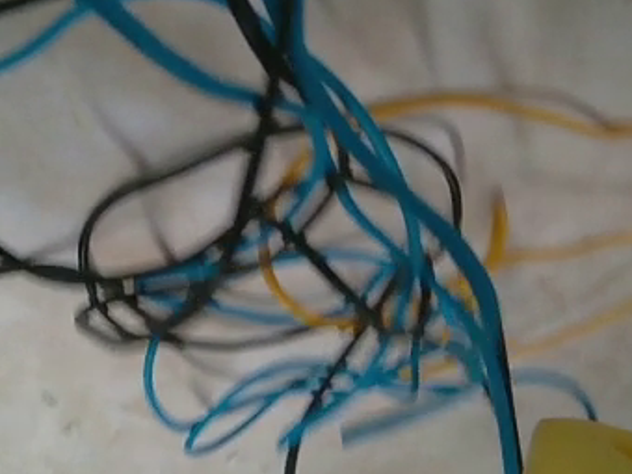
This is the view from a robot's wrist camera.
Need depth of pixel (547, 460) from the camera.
Around 9.4 centimetres
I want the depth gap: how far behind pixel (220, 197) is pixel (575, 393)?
Around 12.6 centimetres
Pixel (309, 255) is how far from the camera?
Around 15.4 centimetres
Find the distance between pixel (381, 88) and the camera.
Around 12.8 centimetres
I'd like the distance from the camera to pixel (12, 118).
Around 10.5 centimetres
